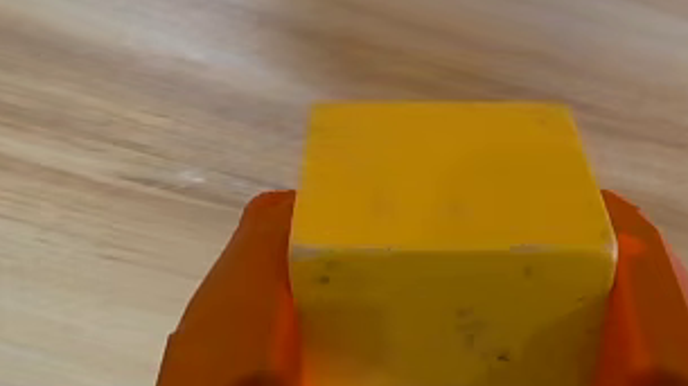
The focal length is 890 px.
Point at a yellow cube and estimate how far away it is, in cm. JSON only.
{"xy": [450, 233], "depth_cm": 11.2}
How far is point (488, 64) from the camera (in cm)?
17.5
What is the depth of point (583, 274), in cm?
11.2
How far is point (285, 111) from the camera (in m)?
0.177
